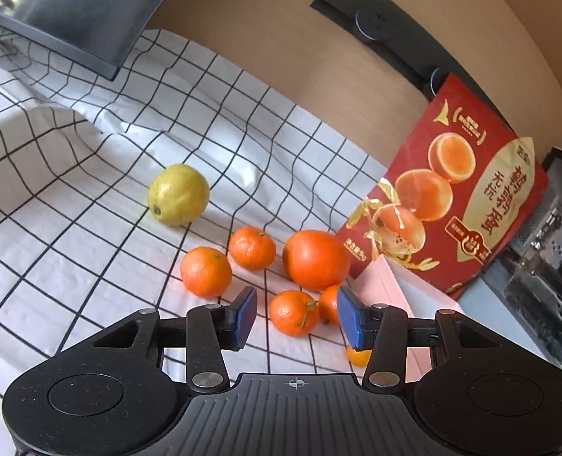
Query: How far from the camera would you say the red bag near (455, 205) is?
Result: Relative to the camera, the red bag near (455, 205) sits at a depth of 0.385 m.
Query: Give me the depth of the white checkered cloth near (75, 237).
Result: From the viewpoint of this photo, the white checkered cloth near (75, 237) is 0.196 m away.
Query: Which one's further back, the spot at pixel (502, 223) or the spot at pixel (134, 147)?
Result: When the spot at pixel (502, 223) and the spot at pixel (134, 147) are compared by camera distance, the farther is the spot at pixel (502, 223).
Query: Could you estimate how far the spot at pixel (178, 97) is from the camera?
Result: The spot at pixel (178, 97) appears at a camera distance of 0.353 m.
